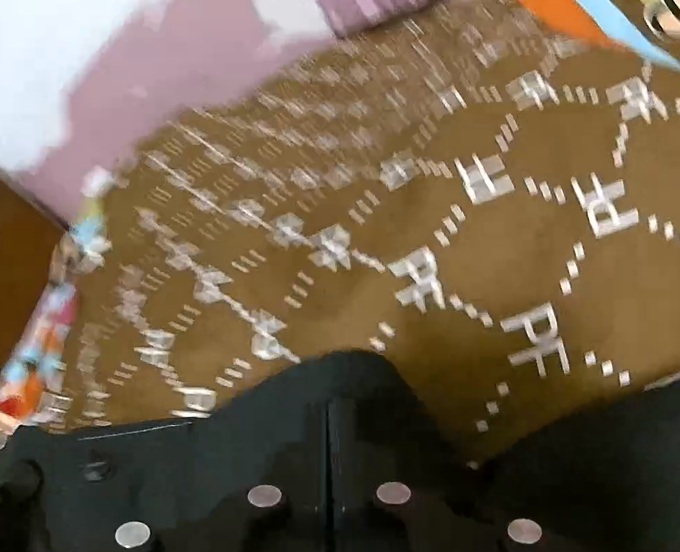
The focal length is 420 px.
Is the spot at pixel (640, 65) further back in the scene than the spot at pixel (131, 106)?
No
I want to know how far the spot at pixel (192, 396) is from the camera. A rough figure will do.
~251 millimeters
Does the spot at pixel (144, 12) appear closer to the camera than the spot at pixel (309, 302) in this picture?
No
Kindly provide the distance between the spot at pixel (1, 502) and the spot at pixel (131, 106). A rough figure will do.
~918 millimeters
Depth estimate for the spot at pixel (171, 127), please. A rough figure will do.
~619 millimeters
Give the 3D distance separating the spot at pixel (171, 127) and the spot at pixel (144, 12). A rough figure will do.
~329 millimeters
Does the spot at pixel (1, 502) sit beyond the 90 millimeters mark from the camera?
Yes
